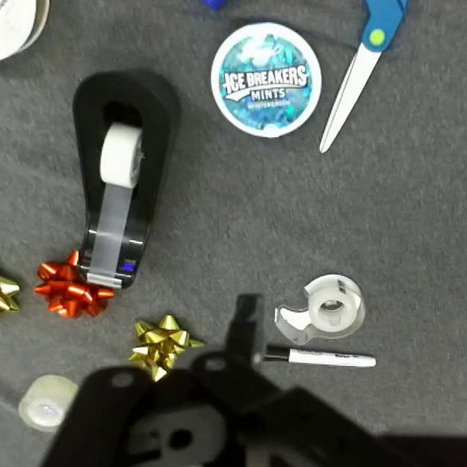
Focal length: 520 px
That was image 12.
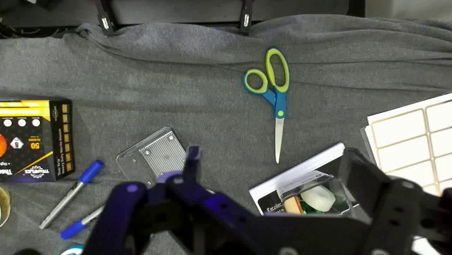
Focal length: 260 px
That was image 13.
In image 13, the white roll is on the right.
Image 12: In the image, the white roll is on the left.
